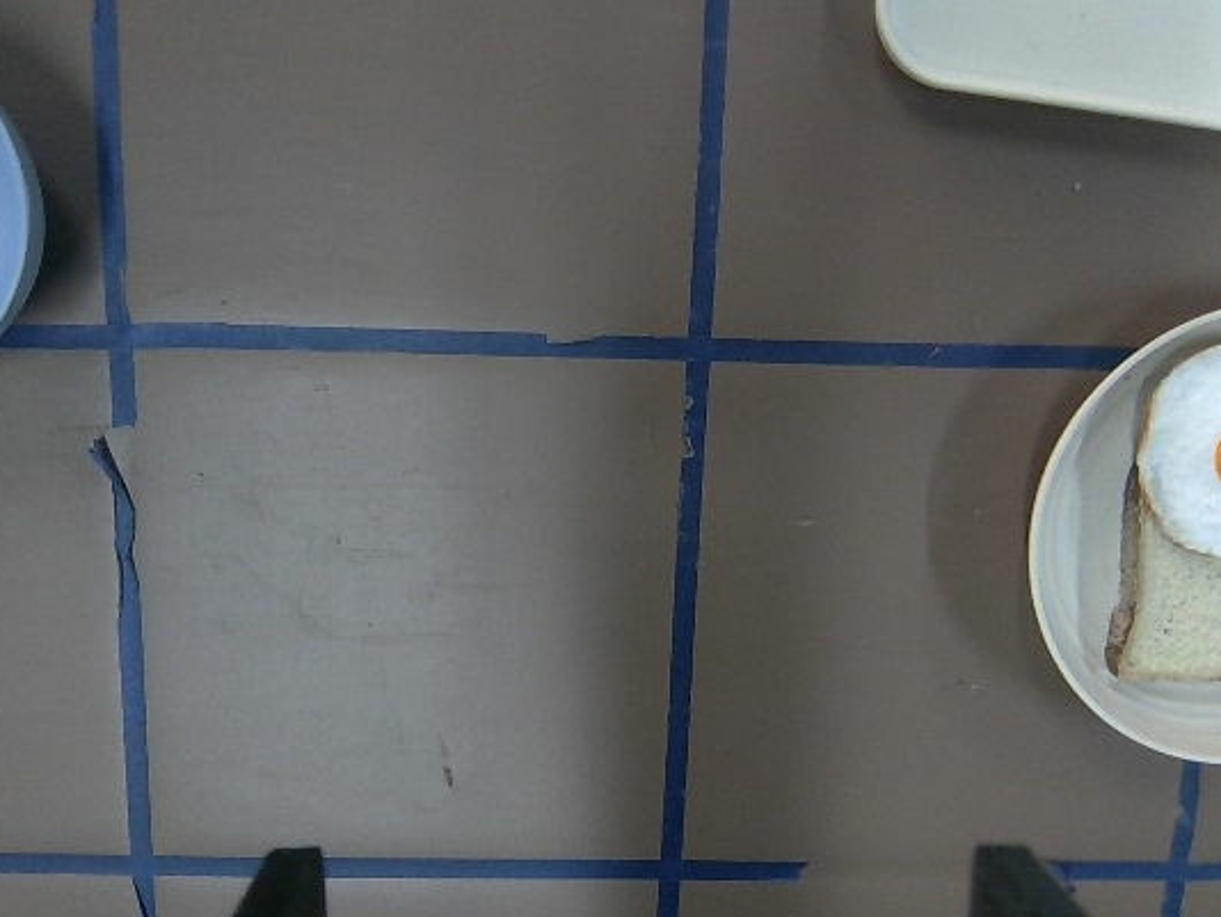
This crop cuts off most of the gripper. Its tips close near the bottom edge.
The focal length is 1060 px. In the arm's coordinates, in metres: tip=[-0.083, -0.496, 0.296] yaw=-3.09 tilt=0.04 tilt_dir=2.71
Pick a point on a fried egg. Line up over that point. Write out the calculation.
Fried egg: pixel (1208, 456)
Where the gripper would land: (563, 534)
Offset right in the image: about 0.264 m
Offset up in the image: about 0.030 m
Image right, in the arm's axes = (cos(yaw), sin(yaw)) = (cos(-3.09), sin(-3.09)) = (-0.999, -0.052)
Image up, in the arm's axes = (-sin(yaw), cos(yaw)) = (0.052, -0.999)
Move = offset right * image right + offset up * image up = 0.264 * (-0.999, -0.052) + 0.030 * (0.052, -0.999) = (-0.262, -0.044) m
New position = tip + move = (-0.083, -0.496) + (-0.262, -0.044) = (-0.345, -0.540) m
Length of the move = sqrt((-0.262)^2 + (-0.044)^2) = 0.266 m
Lined up before moving (within 0.02 m)? 0.266 >= 0.02, so no
